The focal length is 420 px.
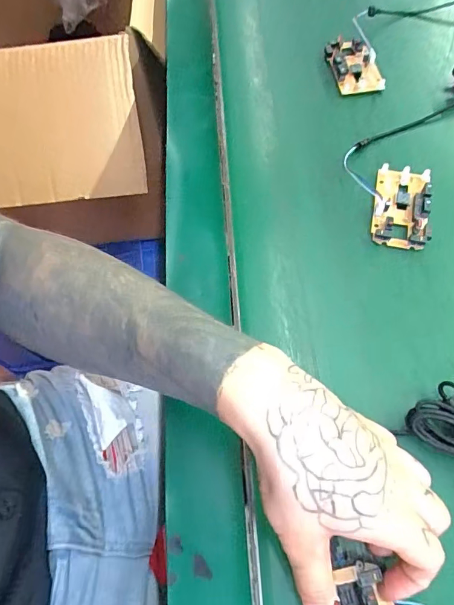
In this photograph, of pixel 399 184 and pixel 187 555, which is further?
pixel 399 184

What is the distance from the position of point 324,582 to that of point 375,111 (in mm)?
403

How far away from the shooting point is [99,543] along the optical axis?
1.240 ft

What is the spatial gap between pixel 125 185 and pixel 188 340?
1.078 ft

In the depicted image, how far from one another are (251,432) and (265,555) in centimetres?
11.7

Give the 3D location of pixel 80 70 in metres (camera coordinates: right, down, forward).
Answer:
(-0.170, -0.268, 0.489)

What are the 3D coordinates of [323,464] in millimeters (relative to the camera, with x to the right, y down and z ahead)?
(45, 75, 196)

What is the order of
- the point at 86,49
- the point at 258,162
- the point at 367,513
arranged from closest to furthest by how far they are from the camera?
the point at 367,513 → the point at 258,162 → the point at 86,49

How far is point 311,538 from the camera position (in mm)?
204

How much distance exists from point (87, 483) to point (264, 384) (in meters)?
0.28

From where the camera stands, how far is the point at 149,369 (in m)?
0.24

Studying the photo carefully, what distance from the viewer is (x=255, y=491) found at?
0.28 meters

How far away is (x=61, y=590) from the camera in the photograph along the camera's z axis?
0.34m

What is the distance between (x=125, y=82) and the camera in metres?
0.50

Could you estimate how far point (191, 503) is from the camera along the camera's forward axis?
0.887 feet

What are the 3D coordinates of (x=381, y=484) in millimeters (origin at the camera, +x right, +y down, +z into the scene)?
(75, 89, 206)

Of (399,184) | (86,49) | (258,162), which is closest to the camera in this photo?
(399,184)

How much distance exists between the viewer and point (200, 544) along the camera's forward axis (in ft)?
0.85

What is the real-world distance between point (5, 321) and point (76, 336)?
0.227 ft

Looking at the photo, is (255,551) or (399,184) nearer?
(255,551)

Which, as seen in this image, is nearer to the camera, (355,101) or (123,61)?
(355,101)

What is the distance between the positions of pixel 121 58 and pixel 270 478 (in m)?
0.50

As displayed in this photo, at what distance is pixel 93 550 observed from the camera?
369mm
